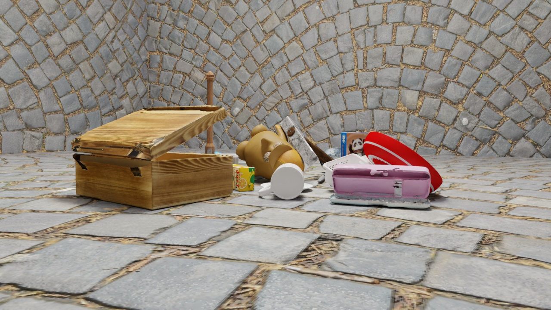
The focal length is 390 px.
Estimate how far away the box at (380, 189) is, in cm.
82.1
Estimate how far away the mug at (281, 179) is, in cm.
90.6
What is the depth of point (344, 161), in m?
0.990
